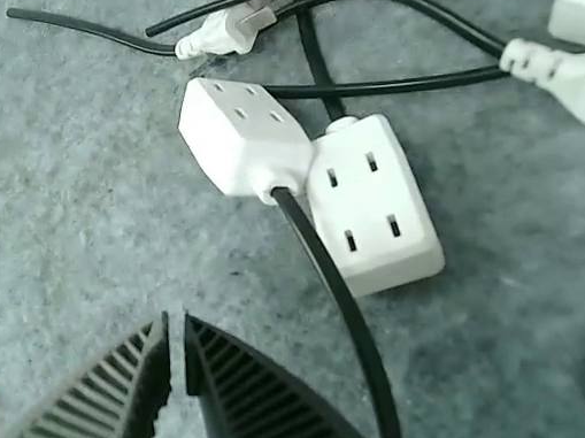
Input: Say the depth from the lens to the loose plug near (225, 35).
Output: approx. 19.3 cm
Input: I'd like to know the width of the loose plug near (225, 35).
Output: approx. 1.6 cm
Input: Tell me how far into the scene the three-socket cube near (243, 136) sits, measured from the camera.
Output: approx. 15.2 cm
